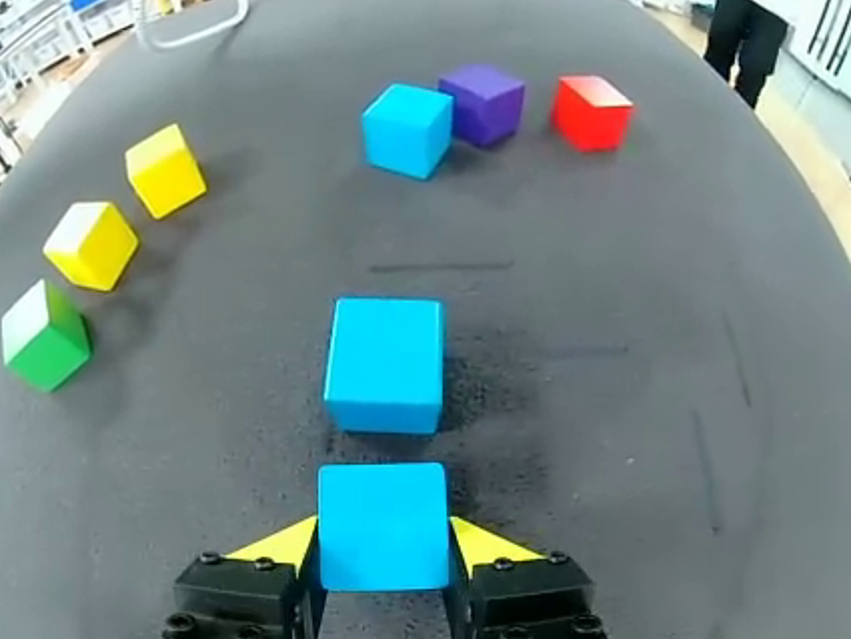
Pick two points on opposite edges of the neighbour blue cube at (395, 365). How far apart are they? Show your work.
Actual size ≈ 3.0 cm
Endpoints: (326, 363), (444, 368)
Apparent size = √((444 - 326)² + (368 - 363)²) = 118 px
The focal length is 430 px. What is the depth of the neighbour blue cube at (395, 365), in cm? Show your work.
Distance = focal length · actual size / apparent size = 430 · 3.0 / 118 = 10.9 cm
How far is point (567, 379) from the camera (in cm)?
13.5
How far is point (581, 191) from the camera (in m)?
0.171
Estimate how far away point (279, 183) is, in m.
0.178
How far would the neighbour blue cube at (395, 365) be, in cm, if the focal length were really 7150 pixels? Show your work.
Distance = focal length · actual size / apparent size = 7150 · 3.0 / 118 = 181.8 cm
